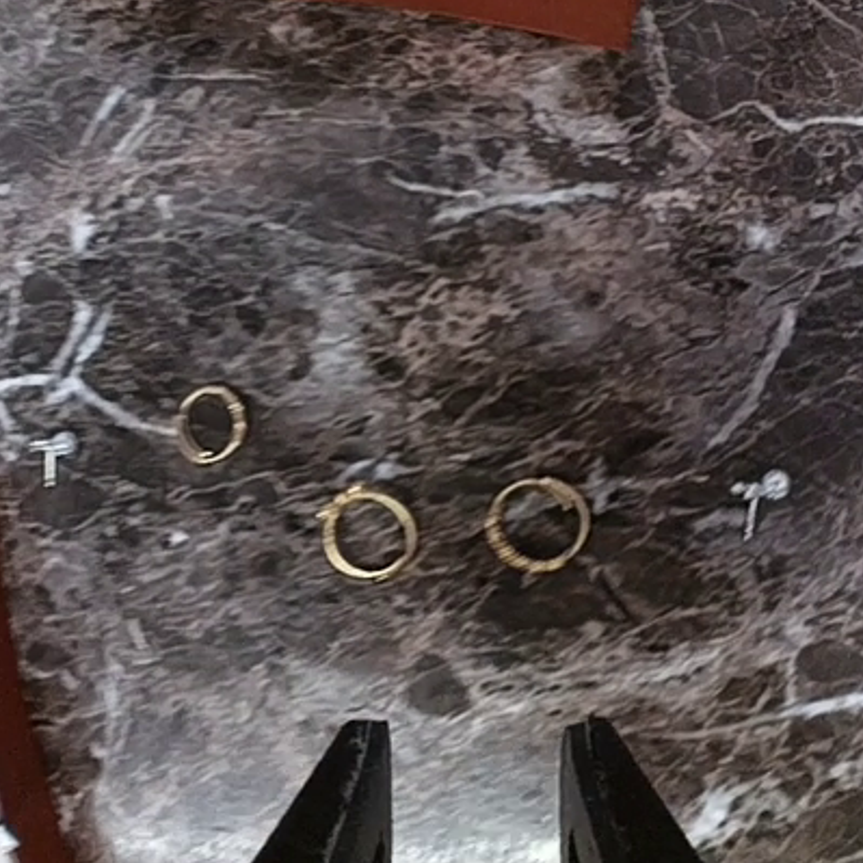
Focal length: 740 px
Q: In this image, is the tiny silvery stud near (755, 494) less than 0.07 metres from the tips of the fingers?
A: no
